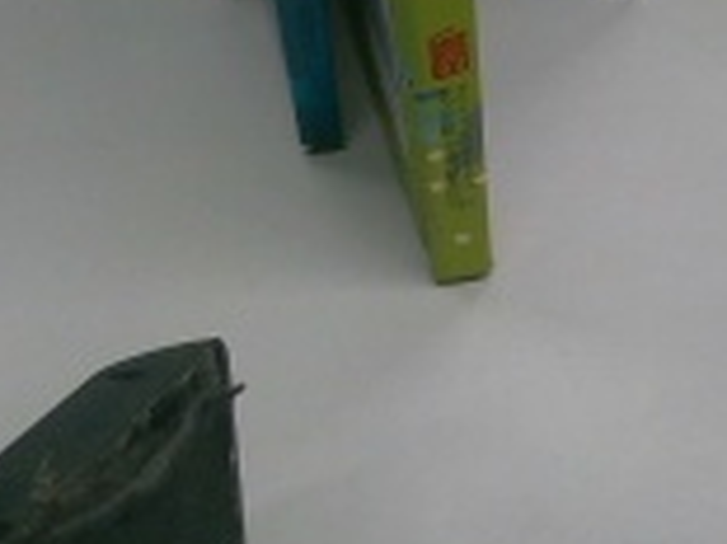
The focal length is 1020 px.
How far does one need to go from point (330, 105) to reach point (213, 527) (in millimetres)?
121

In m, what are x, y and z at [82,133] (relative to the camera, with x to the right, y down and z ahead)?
(-0.054, -0.027, 0.213)

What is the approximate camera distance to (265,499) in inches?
5.64

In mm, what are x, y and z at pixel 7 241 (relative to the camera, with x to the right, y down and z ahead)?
(-61, -5, 189)

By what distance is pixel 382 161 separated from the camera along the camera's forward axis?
0.659ft

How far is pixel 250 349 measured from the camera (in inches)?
6.52

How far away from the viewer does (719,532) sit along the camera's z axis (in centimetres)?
13.3

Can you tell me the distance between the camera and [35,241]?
0.619 feet

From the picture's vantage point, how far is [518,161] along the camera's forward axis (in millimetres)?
198

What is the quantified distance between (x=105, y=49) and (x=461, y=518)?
146 mm

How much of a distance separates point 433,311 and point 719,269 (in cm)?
5.1

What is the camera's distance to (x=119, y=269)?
18.2 cm

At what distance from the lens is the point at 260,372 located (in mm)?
161

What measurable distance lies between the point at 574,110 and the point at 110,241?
0.311 feet

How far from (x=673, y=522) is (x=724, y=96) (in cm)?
11.2

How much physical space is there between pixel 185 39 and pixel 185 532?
0.564 ft

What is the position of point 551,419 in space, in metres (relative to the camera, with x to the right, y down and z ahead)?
(0.028, 0.022, 0.150)

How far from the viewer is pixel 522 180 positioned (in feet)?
0.637
